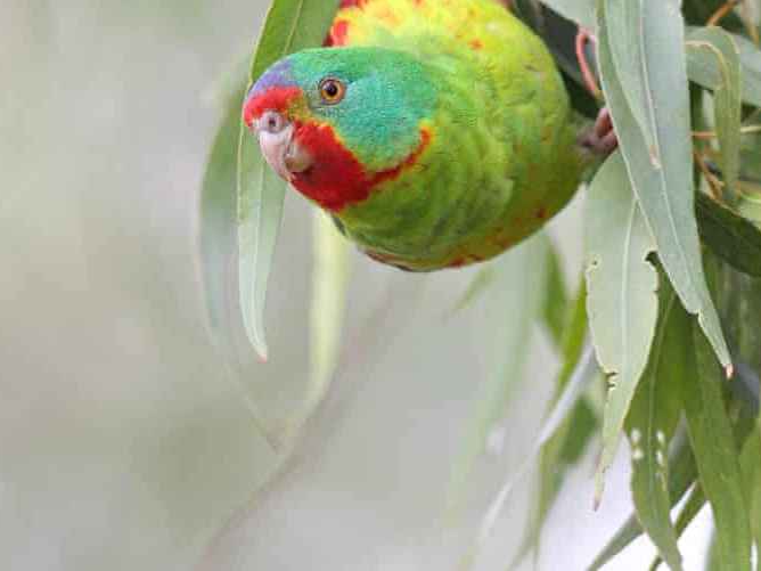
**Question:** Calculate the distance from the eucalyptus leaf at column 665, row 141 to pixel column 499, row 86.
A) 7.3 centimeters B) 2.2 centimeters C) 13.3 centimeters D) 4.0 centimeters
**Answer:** A

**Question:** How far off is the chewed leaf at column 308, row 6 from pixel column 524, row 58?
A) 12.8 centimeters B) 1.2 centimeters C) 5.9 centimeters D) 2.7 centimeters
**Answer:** C

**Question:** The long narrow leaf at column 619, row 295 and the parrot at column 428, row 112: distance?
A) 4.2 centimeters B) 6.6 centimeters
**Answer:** B

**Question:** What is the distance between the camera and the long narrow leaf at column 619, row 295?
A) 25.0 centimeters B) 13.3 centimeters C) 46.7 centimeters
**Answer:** C

